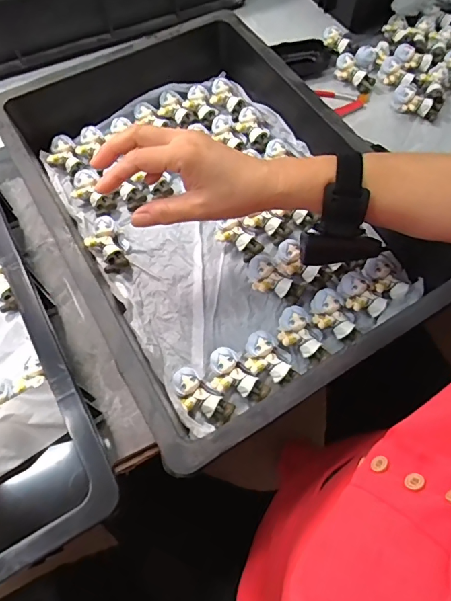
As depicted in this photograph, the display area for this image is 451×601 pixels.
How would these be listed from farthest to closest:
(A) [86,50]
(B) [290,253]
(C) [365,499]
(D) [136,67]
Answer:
(A) [86,50] → (D) [136,67] → (B) [290,253] → (C) [365,499]

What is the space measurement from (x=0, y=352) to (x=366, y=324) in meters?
0.36

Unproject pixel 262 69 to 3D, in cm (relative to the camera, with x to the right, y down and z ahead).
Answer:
(4.7, -29.5, 53.8)

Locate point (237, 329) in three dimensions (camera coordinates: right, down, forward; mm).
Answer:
(14, 29, 445)

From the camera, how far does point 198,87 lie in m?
0.56

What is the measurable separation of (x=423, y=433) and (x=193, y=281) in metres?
0.27

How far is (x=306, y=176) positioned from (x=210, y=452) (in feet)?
0.75

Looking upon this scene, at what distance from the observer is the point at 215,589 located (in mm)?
541

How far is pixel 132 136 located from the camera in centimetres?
34.8

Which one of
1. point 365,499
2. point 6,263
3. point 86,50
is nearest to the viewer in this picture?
point 365,499

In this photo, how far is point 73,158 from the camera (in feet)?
1.73

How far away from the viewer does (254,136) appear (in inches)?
21.09

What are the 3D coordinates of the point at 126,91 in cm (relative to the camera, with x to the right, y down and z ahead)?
(-12.3, -26.4, 54.3)

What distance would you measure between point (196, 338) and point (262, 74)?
352 millimetres

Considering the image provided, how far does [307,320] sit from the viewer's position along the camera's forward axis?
1.384 ft

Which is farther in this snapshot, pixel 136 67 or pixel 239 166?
pixel 136 67

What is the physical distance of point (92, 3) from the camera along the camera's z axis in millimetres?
576

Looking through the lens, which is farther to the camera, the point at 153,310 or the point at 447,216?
the point at 153,310

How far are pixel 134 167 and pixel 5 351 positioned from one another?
23.4cm

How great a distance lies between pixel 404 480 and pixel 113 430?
0.860 ft

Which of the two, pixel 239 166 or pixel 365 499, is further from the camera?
pixel 239 166

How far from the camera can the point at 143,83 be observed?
550 millimetres

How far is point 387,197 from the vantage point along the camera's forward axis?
0.35 metres
